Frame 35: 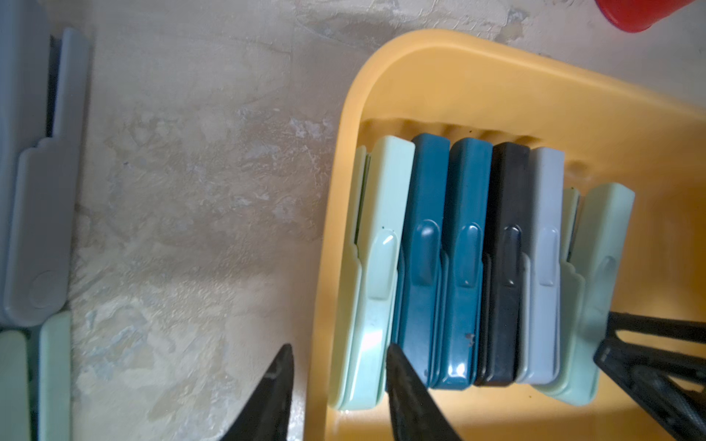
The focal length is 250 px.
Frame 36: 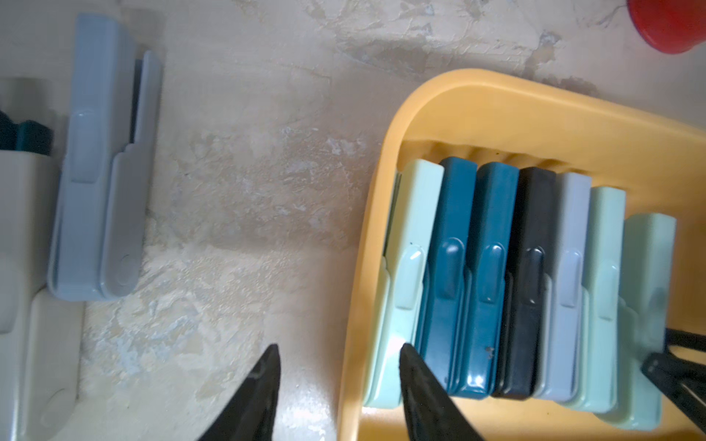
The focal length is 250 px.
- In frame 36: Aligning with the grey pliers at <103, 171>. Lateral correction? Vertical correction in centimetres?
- 12.8 centimeters left / 4.9 centimeters up.
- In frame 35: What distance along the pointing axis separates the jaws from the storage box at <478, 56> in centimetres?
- 6.4 centimeters.
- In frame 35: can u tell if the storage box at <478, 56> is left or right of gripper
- Right.
